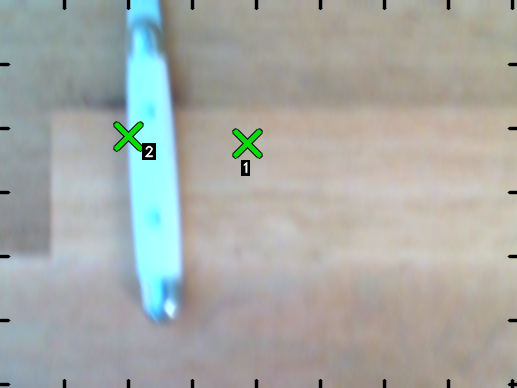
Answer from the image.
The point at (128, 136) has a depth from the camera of 10in.
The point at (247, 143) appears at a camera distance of 10in.
